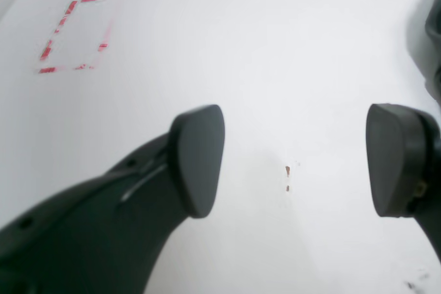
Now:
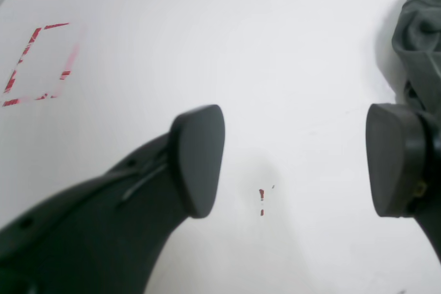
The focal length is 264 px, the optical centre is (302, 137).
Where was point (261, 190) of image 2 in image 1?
[287, 167]
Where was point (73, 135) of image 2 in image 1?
[107, 104]
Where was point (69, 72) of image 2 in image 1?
[106, 44]
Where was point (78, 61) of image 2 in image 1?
[113, 36]
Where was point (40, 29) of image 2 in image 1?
[77, 2]
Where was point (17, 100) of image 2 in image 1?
[54, 68]
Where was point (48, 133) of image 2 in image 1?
[83, 100]
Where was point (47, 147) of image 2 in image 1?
[82, 113]
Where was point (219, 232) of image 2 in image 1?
[245, 202]
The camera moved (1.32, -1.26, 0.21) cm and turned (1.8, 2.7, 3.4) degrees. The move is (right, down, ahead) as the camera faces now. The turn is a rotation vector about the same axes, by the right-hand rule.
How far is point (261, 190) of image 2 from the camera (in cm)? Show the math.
In image 1: (287, 167)
Lens distortion: small
Corrected for the turn = (287, 167) rotated by (-1.8, -2.7, -3.4) degrees = (276, 177)
Parallax in x = 276 − 261 = 15 px
Pixels from centre = 276 − 302 = -26 px
Depth = (focal length × move right − pixels from centre × move ahead) / parallax = (264 × 1.32 − (-26) × 0.21) / 15 = (348.48 − (-5.46)) / 15 = 353.94 / 15 = 23.6 cm
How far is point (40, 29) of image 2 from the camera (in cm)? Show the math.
In image 1: (77, 2)
Lens distortion: too large to triangulate
Depth by eye ≈ 39.7 cm
